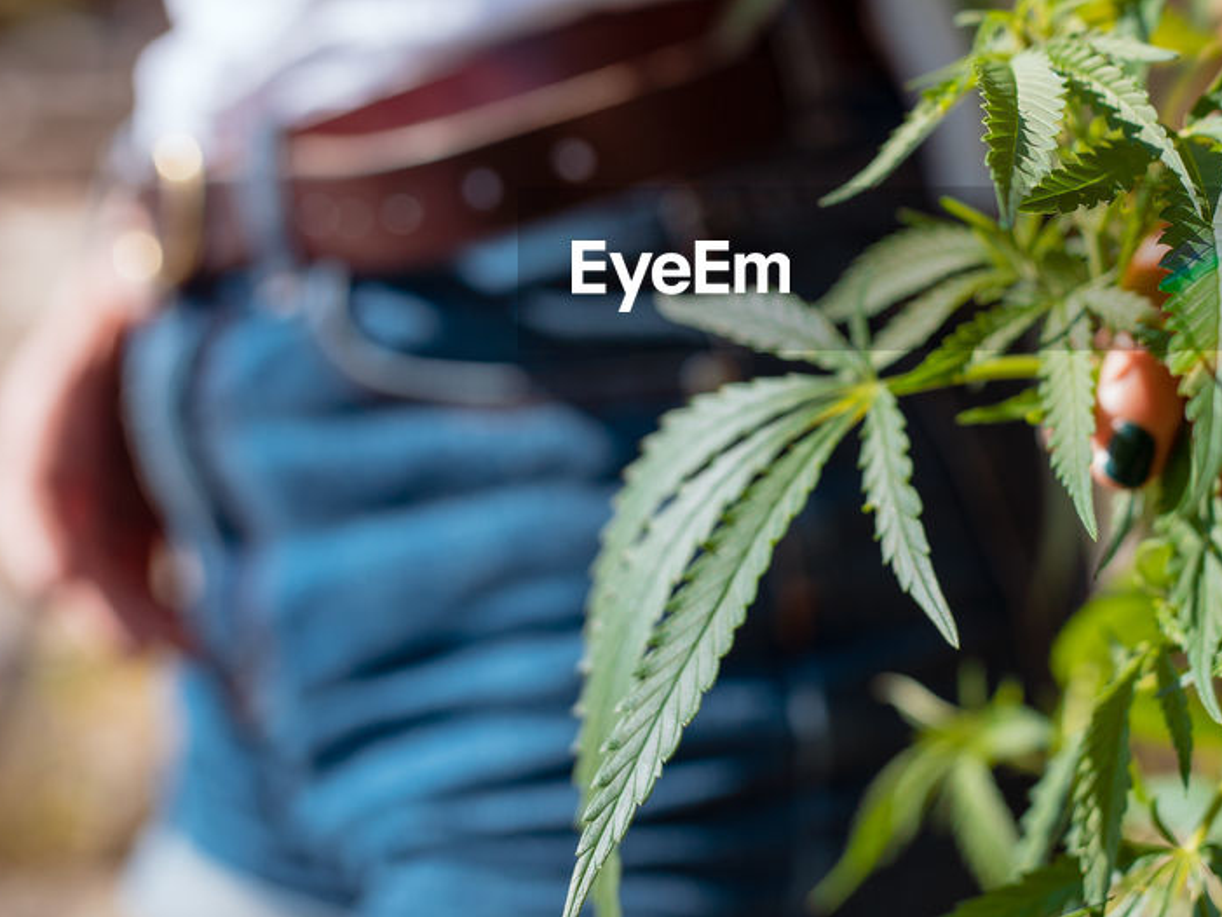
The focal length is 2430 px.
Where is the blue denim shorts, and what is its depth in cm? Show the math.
Position in the image: (468, 630)
Opposite edges: (173, 543), (1017, 670)
Span in pixels = √((1017 − 173)² + (670 − 543)²) = 854 px
Real span ≈ 28.5 cm
Distance = focal length × real span / span in pixels = 2430 × 28.5 / 854 = 81.1 cm
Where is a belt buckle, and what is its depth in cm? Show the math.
Position in the image: (168, 218)
Opposite edges: (150, 288), (185, 135)
Span in pixels = √((185 − 150)² + (288 − 135)²) = 157 px
Real span ≈ 5.8 cm
Distance = focal length × real span / span in pixels = 2430 × 5.8 / 157 = 89.8 cm
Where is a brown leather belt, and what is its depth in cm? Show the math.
Position in the image: (504, 138)
Opposite edges: (117, 253), (860, 32)
Span in pixels = √((860 − 117)² + (253 − 32)²) = 775 px
Real span ≈ 26.4 cm
Distance = focal length × real span / span in pixels = 2430 × 26.4 / 775 = 82.8 cm
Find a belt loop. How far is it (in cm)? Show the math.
Position in the image: (267, 201)
Opposite edges: (260, 122), (272, 278)
Span in pixels = √((272 − 260)² + (278 − 122)²) = 156 px
Real span ≈ 5.4 cm
Distance = focal length × real span / span in pixels = 2430 × 5.4 / 156 = 84.1 cm
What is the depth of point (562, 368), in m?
0.800
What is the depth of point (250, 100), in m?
0.863
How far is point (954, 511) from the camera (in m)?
0.800
